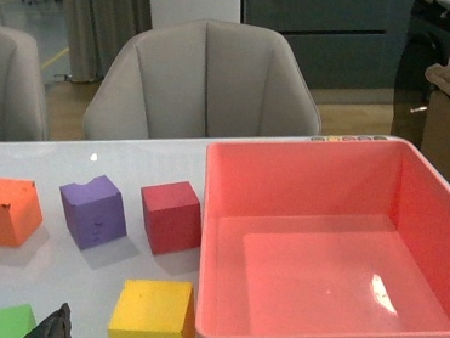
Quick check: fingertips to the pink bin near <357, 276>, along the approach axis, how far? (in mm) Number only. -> 337
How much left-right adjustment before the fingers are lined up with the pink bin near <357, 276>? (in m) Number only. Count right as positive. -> 0.147
